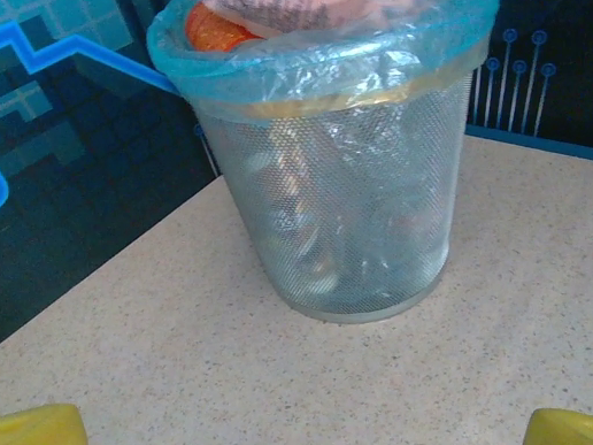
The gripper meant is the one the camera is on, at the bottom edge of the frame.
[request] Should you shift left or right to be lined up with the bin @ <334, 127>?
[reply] right
